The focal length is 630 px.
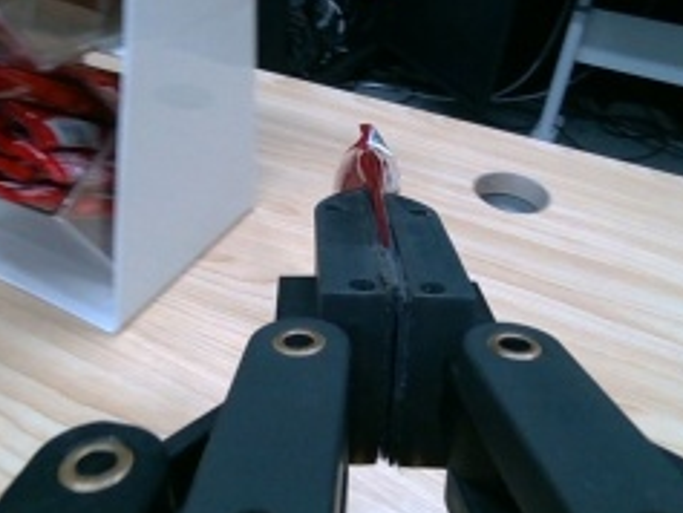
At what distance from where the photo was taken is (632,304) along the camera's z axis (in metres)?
0.340

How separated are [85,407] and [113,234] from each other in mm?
75

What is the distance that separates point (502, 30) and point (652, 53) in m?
0.412

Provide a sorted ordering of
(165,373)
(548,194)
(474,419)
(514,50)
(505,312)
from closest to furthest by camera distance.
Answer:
(474,419)
(165,373)
(505,312)
(548,194)
(514,50)

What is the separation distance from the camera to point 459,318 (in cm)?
8.2

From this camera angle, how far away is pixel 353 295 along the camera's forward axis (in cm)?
8.2

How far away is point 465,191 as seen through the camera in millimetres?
414

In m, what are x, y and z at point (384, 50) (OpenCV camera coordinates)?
(0.131, -0.632, 1.895)

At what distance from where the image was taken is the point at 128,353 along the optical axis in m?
0.287

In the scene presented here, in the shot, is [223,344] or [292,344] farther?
[223,344]

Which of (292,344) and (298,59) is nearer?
(292,344)

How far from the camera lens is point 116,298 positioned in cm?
28.4

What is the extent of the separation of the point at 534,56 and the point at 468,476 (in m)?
1.944

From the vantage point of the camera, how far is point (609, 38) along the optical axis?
1.640m

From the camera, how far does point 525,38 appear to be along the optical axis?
177.0cm

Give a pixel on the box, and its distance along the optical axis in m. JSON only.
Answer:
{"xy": [185, 96], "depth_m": 0.280}

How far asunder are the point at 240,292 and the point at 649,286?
224 millimetres

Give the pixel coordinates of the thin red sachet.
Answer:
[370,174]

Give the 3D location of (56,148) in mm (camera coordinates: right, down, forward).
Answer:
(-115, -43, 245)
